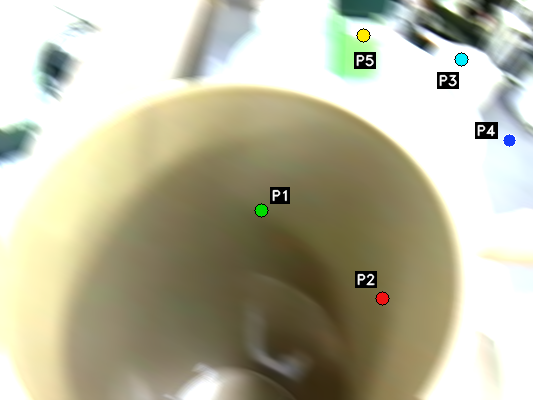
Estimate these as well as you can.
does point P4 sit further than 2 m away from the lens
yes
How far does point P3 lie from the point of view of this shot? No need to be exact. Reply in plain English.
2.4 m, roughly.
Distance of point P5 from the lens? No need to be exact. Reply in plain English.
Close to 0.2 m.
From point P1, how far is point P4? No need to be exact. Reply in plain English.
Around 3.0 m, point to point.
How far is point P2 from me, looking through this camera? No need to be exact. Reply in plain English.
It's roughly 0.1 m from the lens.
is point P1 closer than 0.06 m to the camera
no
